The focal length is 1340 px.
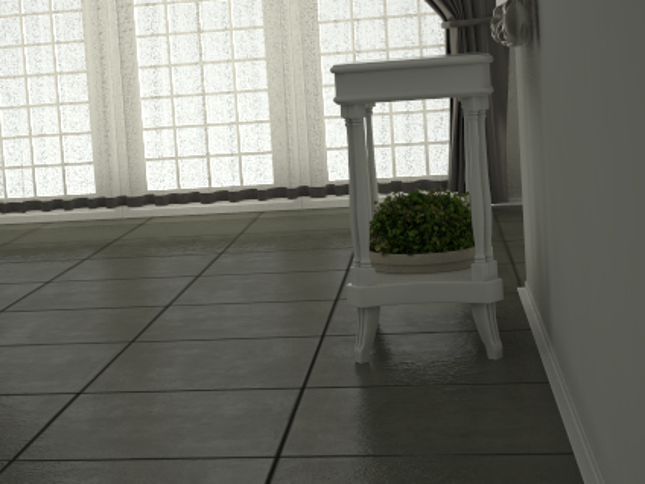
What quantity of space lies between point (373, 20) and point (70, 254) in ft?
6.58

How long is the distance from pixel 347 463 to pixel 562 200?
78 centimetres

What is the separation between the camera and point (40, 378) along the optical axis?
3672 mm

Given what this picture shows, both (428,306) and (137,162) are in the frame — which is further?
(137,162)

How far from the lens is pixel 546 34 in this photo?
3226mm

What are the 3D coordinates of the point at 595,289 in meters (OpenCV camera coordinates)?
(0.49, 0.08, 2.51)

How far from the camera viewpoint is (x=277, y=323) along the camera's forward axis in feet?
14.0

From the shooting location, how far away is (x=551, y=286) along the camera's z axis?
139 inches

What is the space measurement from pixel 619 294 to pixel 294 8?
16.2 ft

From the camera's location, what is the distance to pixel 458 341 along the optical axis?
3877mm

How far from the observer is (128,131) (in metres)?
6.97

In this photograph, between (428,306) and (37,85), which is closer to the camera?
(428,306)

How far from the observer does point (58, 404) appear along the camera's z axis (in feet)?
11.1

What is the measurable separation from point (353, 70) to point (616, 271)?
1481 mm

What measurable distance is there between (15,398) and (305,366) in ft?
2.56

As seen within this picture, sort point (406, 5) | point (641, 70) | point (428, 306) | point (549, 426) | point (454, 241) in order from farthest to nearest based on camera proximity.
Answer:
point (406, 5) > point (428, 306) > point (454, 241) > point (549, 426) > point (641, 70)

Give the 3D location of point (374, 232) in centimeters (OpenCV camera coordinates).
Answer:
(15, -3, 385)

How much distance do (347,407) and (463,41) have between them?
363 cm

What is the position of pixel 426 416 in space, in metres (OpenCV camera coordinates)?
(0.23, 0.39, 3.12)

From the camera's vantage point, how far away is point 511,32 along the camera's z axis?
345cm

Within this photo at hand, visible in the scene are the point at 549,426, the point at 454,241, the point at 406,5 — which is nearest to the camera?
the point at 549,426

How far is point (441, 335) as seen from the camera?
397 centimetres

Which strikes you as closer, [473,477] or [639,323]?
[639,323]
